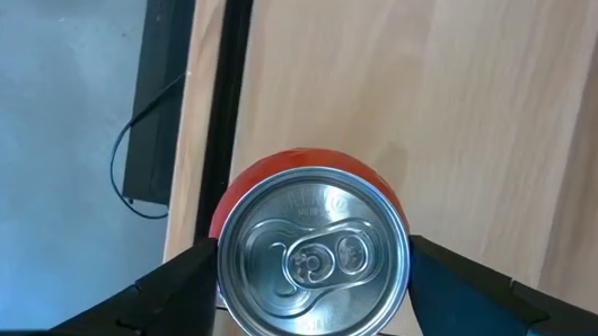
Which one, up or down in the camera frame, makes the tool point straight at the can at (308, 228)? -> up
